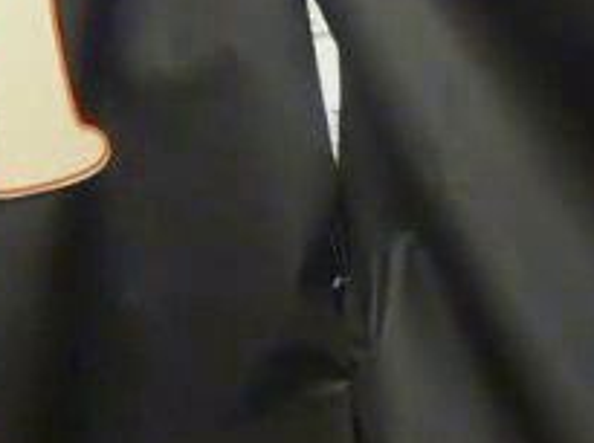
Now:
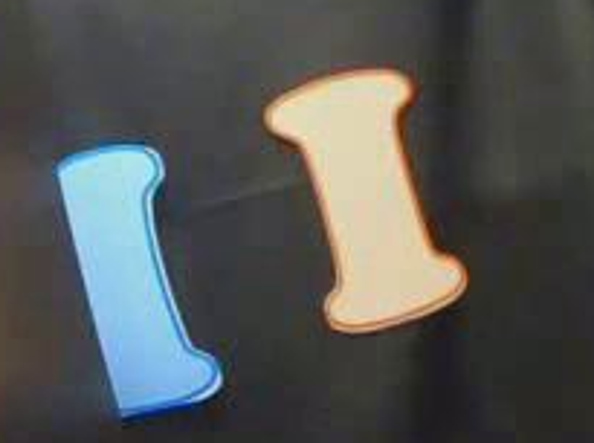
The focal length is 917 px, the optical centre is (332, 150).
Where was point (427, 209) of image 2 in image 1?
[76, 78]
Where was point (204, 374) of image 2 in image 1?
out of view
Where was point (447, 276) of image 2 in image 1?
[92, 148]
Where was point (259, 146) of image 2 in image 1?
out of view
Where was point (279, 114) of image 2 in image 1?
out of view
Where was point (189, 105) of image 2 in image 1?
out of view
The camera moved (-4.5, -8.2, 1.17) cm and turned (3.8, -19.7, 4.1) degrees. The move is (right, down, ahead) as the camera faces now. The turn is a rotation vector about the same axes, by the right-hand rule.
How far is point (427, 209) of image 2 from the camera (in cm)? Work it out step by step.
Match in image 1: (76, 78)
Lens distortion: too large to triangulate
Estimated depth ≈ 99.3 cm
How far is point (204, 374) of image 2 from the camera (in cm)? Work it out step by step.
Match in image 1: out of view, so can't triangulate
Estimated depth ≈ 85.9 cm
